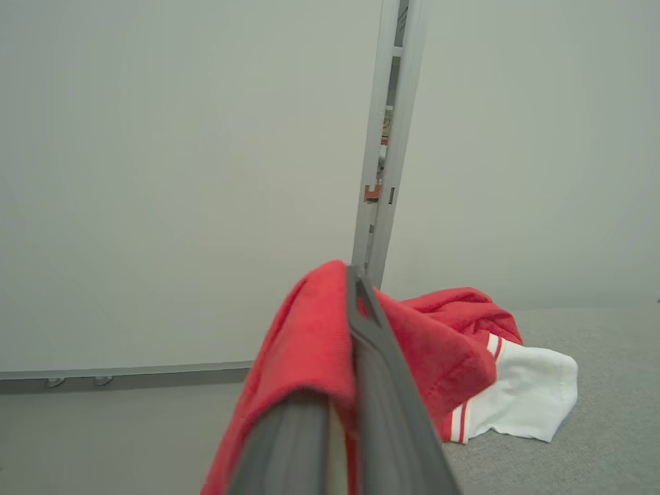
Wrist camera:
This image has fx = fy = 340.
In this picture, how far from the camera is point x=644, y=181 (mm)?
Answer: 812
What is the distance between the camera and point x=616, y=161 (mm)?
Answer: 774
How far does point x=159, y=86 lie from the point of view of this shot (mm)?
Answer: 542
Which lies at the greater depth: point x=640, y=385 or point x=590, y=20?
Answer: point x=590, y=20
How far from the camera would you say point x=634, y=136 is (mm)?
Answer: 760
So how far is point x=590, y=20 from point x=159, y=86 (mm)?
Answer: 825
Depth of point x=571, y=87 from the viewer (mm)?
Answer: 686
